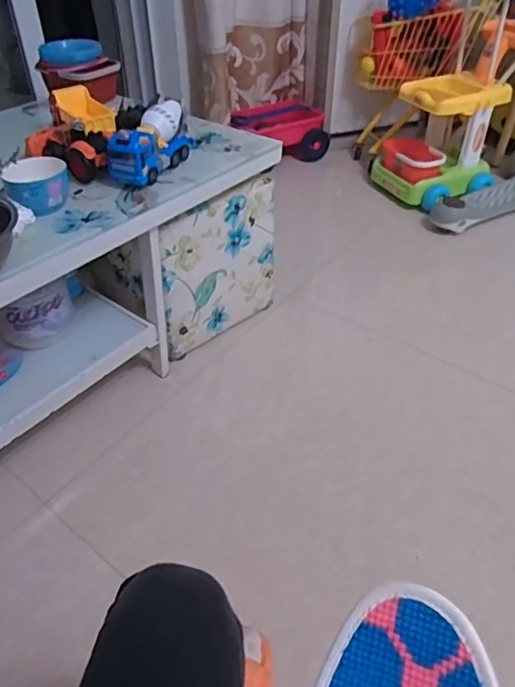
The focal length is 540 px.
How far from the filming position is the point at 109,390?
1.189m

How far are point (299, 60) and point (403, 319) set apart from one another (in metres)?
1.351

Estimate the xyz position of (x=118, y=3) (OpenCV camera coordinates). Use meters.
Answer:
(-0.501, -1.227, 1.873)

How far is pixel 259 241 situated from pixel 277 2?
126.6 centimetres

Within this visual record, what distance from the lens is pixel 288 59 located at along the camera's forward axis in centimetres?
215.2

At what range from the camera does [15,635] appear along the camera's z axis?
800mm

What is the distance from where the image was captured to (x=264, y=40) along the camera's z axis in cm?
205.1

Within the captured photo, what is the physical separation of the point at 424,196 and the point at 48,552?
151.7 centimetres

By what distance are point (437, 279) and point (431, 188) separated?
0.383 m

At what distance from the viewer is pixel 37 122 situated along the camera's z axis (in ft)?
4.539

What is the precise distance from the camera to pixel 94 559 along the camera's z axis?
0.902 metres

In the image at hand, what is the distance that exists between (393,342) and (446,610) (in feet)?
3.736

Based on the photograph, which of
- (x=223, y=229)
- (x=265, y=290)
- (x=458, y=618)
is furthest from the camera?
(x=265, y=290)

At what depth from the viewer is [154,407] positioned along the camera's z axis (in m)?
1.174

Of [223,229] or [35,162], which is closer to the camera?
[35,162]

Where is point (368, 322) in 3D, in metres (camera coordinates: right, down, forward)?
(0.278, -0.055, 1.385)

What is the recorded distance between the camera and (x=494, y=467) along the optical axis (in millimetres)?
1077

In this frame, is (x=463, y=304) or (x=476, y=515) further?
(x=463, y=304)

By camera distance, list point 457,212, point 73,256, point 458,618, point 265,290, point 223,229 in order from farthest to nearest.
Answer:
point 457,212 → point 265,290 → point 223,229 → point 73,256 → point 458,618

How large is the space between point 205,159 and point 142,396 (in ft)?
1.725

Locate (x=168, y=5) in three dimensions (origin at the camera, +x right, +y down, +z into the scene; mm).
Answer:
(-309, -1168, 1806)

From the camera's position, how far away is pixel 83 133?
3.340 feet

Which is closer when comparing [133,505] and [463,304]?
[133,505]
